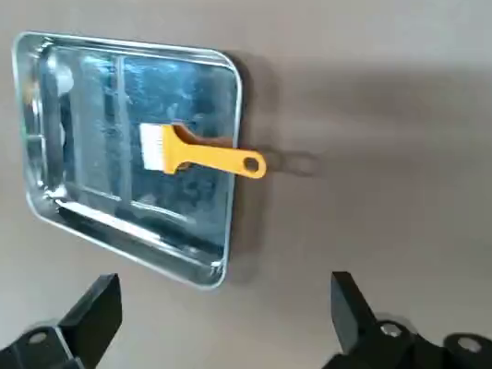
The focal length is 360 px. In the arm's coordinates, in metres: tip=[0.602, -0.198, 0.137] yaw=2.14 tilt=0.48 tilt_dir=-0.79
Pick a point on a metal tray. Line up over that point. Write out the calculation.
Metal tray: at (86, 91)
Going straight down, the gripper lands at: (317, 186)
Error right in the picture ≈ -0.240 m
Error up in the picture ≈ 0.069 m
Picture right, in the arm's axes = (cos(yaw), sin(yaw)) = (cos(2.14), sin(2.14)) = (-0.539, 0.842)
Picture up, in the arm's axes = (-sin(yaw), cos(yaw)) = (-0.842, -0.539)
Move = error right × picture right + error up × picture up = -0.240 × (-0.539, 0.842) + 0.069 × (-0.842, -0.539) = (0.071, -0.239) m
New position = tip + move = (0.602, -0.198) + (0.071, -0.239) = (0.673, -0.437) m
Distance to move = √(0.071² + (-0.239)²) = 0.249 m
Lined up before moving (within 0.02 m)? 0.249 ≥ 0.02, so no
